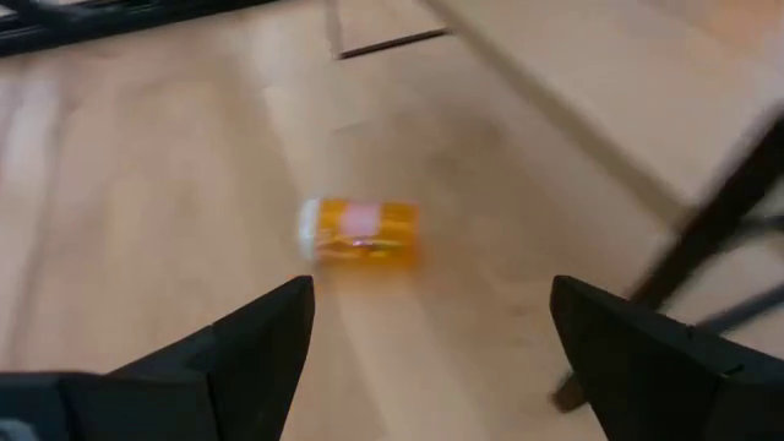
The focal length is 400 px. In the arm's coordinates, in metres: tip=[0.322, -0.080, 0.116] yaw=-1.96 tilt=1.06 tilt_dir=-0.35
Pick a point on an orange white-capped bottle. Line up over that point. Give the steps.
Orange white-capped bottle: pixel (352, 230)
Going straight down, the gripper lands at: (430, 416)
Gap right in the picture: about -0.042 m
Gap up in the picture: about 0.098 m
Picture right, in the arm's axes = (cos(yaw), sin(yaw)) = (cos(-1.96), sin(-1.96)) = (-0.379, -0.925)
Picture up, in the arm's axes = (-sin(yaw), cos(yaw)) = (0.925, -0.379)
Move = gap right * picture right + gap up * picture up = -0.042 * (-0.379, -0.925) + 0.098 * (0.925, -0.379) = (0.107, 0.002) m
New position = tip + move = (0.322, -0.080) + (0.107, 0.002) = (0.429, -0.078) m
Distance to move = sqrt(0.107^2 + 0.002^2) = 0.107 m
Lined up before the move (within 0.02 m)? 0.107 >= 0.02, so no
